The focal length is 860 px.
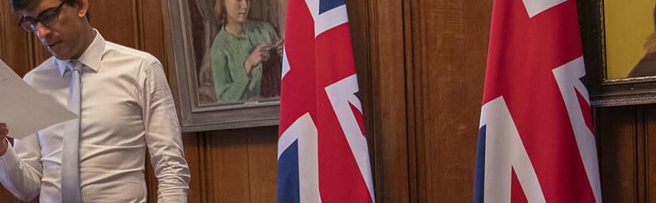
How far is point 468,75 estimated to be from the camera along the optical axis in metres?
3.05

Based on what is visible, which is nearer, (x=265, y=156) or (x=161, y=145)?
(x=161, y=145)

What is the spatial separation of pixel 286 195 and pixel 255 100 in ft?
1.56

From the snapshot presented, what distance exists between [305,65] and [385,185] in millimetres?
547

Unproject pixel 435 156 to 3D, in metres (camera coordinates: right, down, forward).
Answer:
(0.39, 0.20, 3.13)

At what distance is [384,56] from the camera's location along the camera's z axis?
10.5 feet

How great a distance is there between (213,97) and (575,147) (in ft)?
4.87

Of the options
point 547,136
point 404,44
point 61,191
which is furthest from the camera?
point 404,44

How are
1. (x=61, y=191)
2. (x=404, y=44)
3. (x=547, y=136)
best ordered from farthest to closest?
(x=404, y=44) → (x=547, y=136) → (x=61, y=191)

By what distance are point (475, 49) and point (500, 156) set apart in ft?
1.50

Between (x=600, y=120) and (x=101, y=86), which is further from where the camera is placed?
(x=600, y=120)

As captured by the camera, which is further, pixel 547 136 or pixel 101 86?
pixel 547 136

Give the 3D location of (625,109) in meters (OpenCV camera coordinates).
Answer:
(0.97, 0.02, 2.79)

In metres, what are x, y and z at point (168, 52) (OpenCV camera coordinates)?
(-0.66, -0.20, 3.55)

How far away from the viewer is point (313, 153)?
304 centimetres

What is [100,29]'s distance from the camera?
3674 millimetres

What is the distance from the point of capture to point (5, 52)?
3621 mm

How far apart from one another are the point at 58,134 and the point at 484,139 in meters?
1.33

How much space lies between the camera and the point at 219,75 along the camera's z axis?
137 inches

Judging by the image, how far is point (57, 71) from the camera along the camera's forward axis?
2.35 m

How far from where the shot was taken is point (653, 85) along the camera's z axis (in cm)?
271

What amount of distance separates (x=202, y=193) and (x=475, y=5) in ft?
4.49

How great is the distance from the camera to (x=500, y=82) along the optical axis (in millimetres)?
2768
